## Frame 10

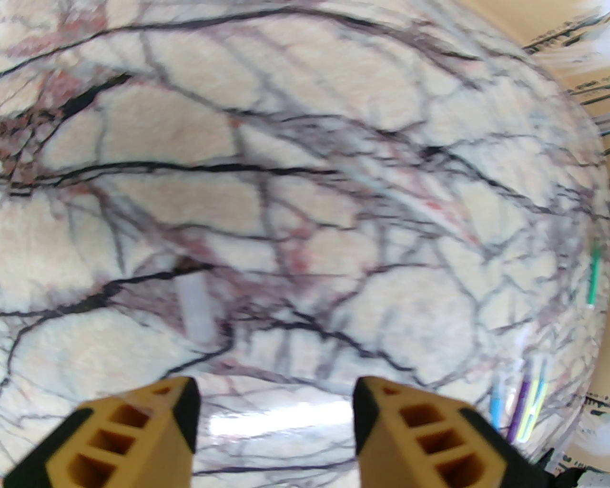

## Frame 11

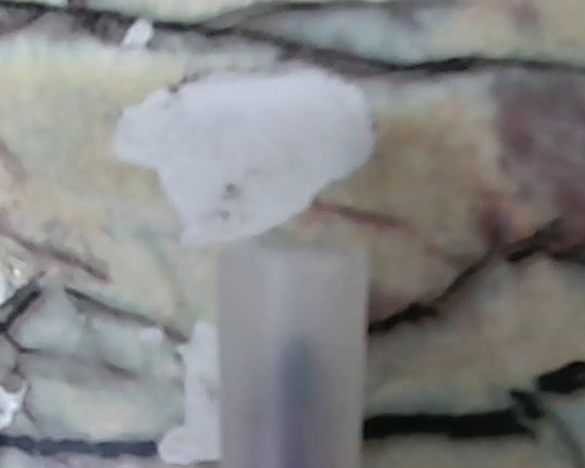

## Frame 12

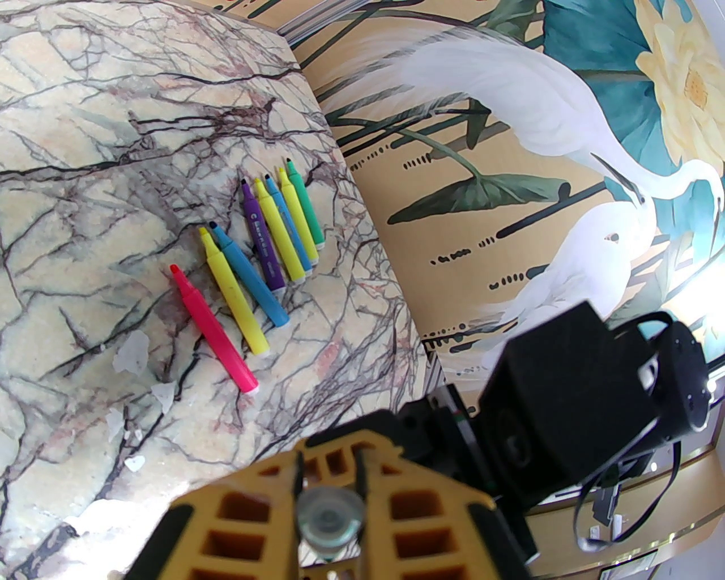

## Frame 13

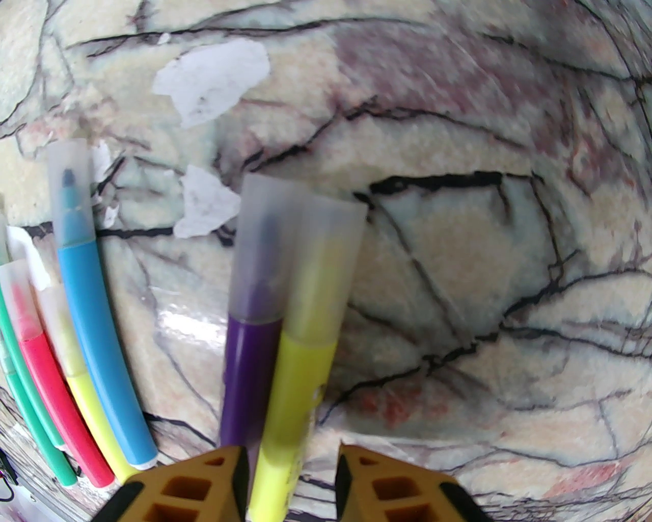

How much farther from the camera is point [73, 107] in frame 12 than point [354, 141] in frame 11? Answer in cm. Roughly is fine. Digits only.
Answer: 12
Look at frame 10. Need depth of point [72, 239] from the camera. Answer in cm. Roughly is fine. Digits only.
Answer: 15
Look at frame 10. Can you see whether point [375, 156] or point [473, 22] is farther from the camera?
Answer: point [473, 22]
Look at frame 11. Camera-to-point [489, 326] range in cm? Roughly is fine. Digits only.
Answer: 10
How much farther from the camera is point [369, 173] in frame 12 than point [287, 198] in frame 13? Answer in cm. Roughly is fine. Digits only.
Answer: 62
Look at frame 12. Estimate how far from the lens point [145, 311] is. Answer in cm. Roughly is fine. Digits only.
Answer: 24
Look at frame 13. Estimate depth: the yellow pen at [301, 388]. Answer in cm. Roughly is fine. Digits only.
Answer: 9
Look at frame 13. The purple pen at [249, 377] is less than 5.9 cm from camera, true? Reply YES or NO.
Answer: NO
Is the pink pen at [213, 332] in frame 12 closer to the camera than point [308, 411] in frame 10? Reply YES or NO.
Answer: NO
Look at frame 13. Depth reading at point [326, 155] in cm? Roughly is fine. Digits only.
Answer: 8
